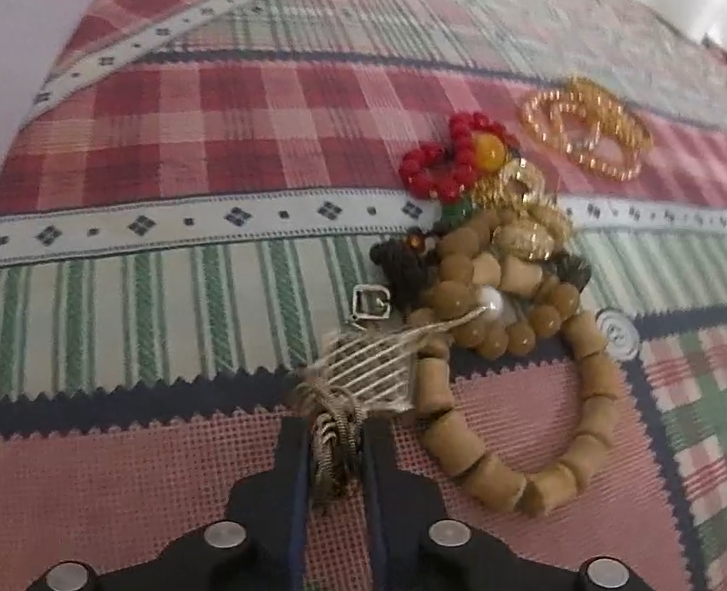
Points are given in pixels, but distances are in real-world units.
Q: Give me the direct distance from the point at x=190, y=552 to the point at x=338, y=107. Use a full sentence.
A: The actual distance between the point at x=190, y=552 and the point at x=338, y=107 is close to 19.4cm.
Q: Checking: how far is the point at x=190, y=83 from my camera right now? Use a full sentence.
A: The point at x=190, y=83 lies at roughly 20.4cm from the camera.
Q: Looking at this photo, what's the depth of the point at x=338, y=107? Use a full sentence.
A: In this image, the depth of the point at x=338, y=107 is roughly 21.8cm.
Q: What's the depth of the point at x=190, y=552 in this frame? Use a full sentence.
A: The camera is separated from the point at x=190, y=552 by 7.0cm.
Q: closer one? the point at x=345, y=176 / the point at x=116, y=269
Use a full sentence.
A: Between the point at x=116, y=269 and the point at x=345, y=176, the nearer to the camera turns out to be the point at x=116, y=269.
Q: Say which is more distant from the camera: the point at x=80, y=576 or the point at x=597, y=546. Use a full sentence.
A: Comparing the point at x=80, y=576 with the point at x=597, y=546, the object at greater depth is the point at x=597, y=546.
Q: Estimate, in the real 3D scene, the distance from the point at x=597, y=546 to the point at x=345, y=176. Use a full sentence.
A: The point at x=597, y=546 and the point at x=345, y=176 are 16.2cm apart.
